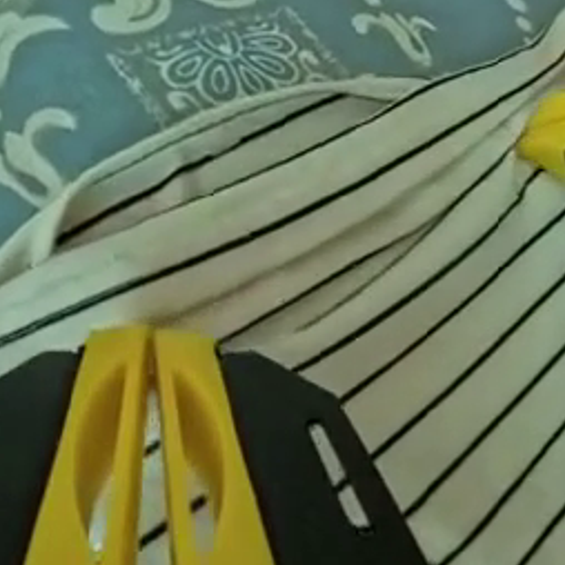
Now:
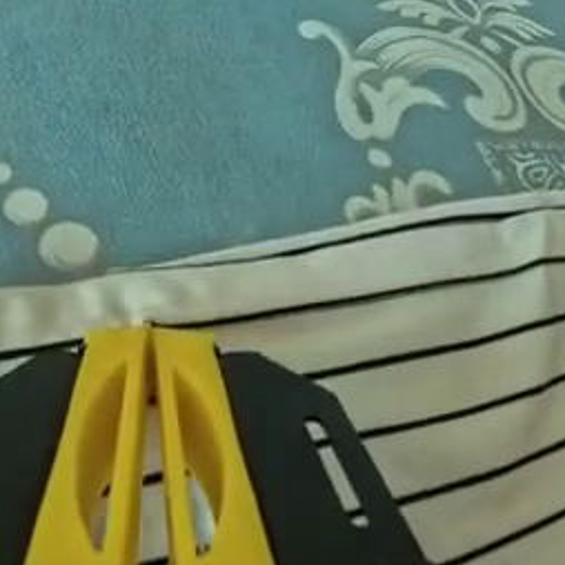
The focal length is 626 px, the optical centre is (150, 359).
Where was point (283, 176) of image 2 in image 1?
out of view
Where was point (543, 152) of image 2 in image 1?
[195, 40]
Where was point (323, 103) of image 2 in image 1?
out of view
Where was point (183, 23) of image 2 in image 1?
out of view
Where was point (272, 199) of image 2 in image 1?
out of view
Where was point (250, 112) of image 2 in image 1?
out of view
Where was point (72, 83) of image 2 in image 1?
out of view
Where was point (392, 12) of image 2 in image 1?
out of view
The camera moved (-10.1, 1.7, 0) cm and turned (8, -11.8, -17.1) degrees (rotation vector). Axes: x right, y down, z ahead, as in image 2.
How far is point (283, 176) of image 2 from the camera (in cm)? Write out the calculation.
Match in image 1: out of view, so can't triangulate
Depth by eye ≈ 27.4 cm
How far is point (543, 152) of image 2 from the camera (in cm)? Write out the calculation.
Match in image 1: (195, 40)
Lens distortion: too large to triangulate
Depth by eye ≈ 31.4 cm
